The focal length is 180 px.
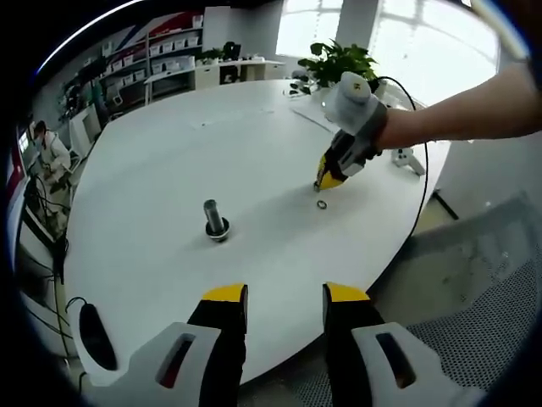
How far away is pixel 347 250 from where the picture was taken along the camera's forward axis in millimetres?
267

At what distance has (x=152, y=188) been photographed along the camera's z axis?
0.306m

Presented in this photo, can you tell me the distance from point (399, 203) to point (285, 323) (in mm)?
355

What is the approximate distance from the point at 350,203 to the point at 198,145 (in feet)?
1.288

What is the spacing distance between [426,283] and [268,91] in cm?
141.8

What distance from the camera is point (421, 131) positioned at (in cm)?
17.9

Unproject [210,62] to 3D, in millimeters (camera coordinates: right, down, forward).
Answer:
(-1330, -2678, 2358)

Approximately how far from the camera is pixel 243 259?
241 millimetres

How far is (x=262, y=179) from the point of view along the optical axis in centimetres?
35.1

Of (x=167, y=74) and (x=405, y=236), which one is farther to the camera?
(x=167, y=74)

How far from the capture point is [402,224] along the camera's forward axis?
1.035 ft

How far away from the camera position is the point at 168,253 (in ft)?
0.746

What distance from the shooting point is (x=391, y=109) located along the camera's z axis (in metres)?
0.195

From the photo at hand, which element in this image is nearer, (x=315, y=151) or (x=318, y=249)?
(x=318, y=249)

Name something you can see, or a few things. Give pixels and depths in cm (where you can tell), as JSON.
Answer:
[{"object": "potted plant", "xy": [334, 64], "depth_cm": 64.9}, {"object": "cable", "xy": [427, 160]}, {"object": "person", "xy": [51, 153]}, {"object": "threaded stud", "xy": [214, 219], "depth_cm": 22.3}, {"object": "white table", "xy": [169, 161], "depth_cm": 36.5}]

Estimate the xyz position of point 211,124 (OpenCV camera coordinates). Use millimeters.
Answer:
(-225, -261, 502)

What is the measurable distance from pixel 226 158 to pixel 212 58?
3468mm

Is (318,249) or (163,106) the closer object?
(318,249)
